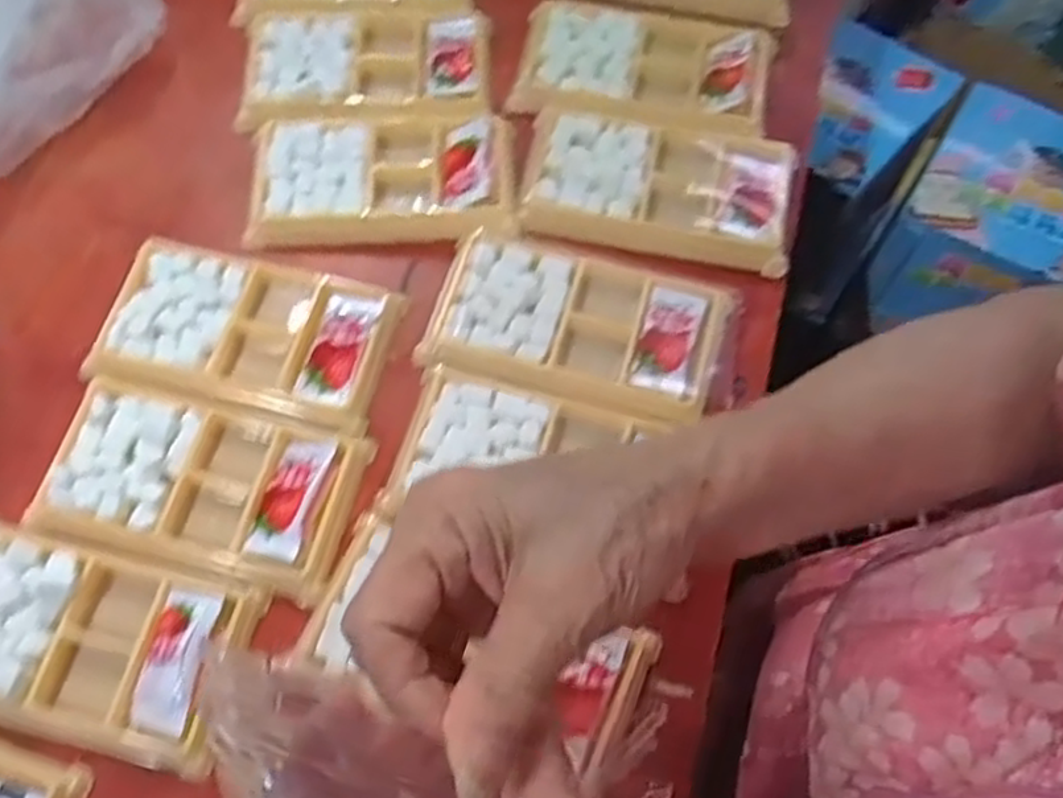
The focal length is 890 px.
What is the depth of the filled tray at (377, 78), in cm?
49.4
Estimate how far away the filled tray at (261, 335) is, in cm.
42.7
